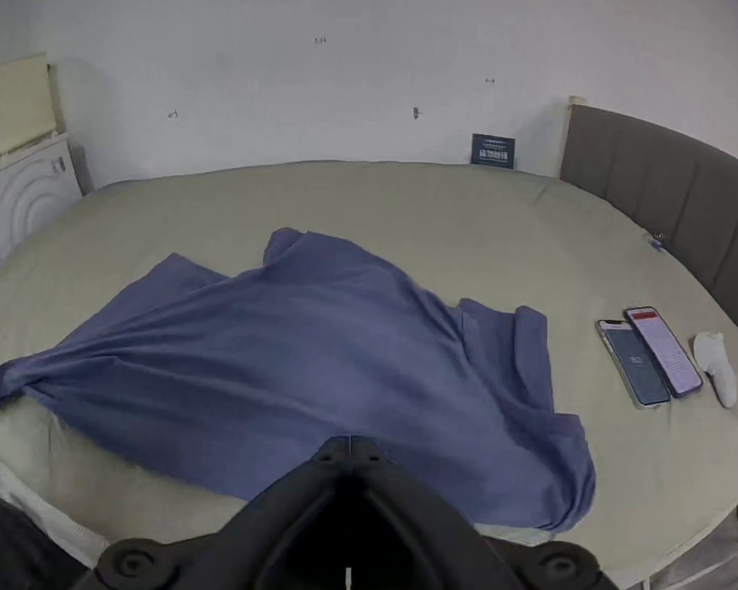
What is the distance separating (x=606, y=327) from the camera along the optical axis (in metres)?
0.35

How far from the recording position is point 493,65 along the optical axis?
86.7 centimetres

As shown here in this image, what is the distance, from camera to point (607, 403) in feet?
0.85

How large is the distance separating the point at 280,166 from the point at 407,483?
43.62 inches

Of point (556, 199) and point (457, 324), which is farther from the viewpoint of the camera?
point (556, 199)

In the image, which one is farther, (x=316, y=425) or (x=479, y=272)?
(x=479, y=272)

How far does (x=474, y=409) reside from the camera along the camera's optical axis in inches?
9.54

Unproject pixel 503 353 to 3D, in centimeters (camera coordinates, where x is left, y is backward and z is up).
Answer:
(-14.0, -29.9, -6.0)

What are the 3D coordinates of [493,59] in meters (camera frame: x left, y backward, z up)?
(-0.460, -0.853, 0.852)

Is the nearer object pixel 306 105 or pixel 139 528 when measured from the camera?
pixel 139 528

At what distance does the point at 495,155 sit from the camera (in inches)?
42.24

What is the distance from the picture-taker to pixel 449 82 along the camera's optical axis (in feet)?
3.03

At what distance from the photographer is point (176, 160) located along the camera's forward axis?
1.08 metres

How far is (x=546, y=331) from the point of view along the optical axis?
336 mm

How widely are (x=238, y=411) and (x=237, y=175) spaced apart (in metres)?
0.93

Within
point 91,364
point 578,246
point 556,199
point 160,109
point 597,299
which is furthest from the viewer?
point 160,109

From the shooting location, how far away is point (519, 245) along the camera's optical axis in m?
0.51

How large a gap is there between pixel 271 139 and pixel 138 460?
3.761ft

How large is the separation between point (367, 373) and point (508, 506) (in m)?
0.16

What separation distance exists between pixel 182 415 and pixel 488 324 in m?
0.32

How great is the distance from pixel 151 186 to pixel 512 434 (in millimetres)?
1270

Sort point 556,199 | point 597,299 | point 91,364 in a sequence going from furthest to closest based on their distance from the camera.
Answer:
point 556,199
point 597,299
point 91,364

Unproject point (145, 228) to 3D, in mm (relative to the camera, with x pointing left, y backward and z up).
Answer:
(521, -590, 161)
